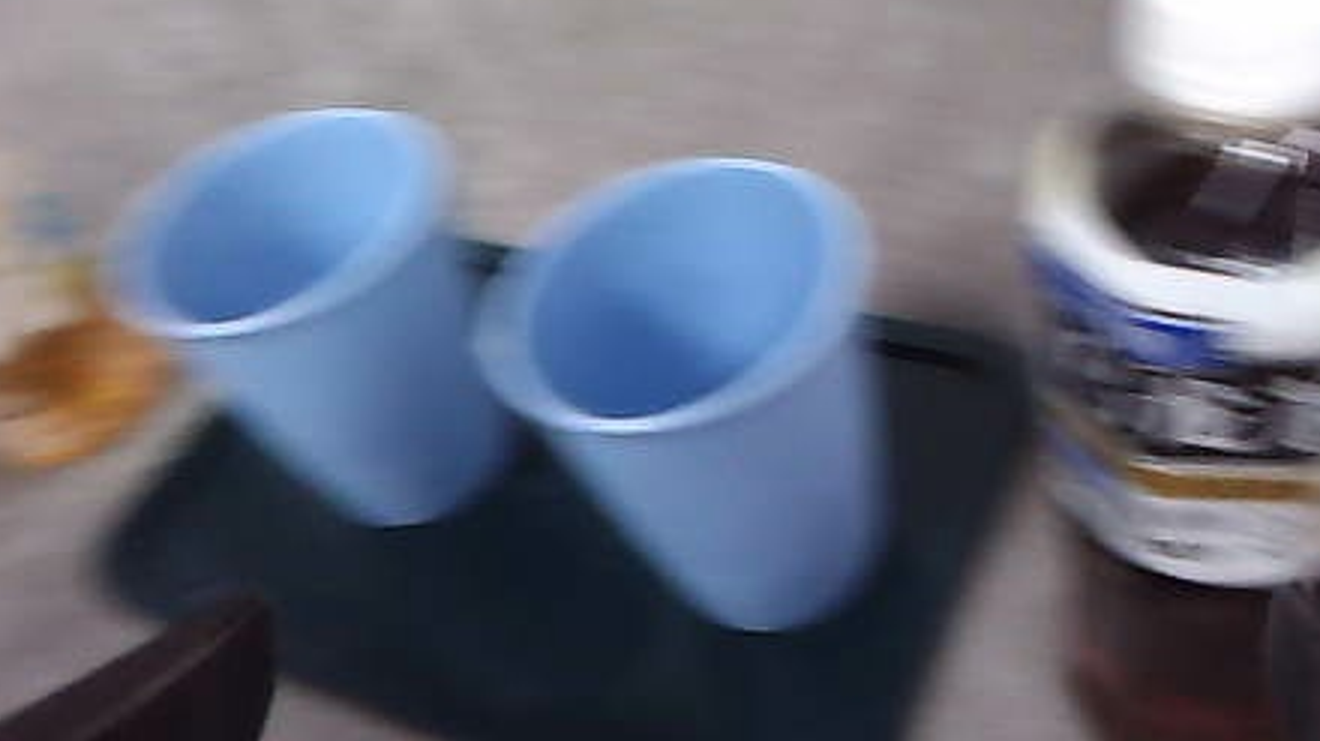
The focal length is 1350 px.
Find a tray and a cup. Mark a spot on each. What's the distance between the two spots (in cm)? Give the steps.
Tray: pixel (499, 628), depth: about 38.0 cm
Cup: pixel (295, 265), depth: about 39.8 cm
Gap across the image: about 12.1 cm
Depth gap = 39.8 - 38.0 = 1.8 cm
Straight-line distance = sqrt(gap across the image^2 + depth gap^2) = sqrt(12.1^2 + 1.8^2) = 12.2 cm
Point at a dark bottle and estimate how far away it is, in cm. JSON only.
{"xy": [1246, 238], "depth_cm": 19.3}
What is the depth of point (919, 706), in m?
0.340
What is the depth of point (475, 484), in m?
0.412
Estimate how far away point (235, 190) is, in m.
0.383
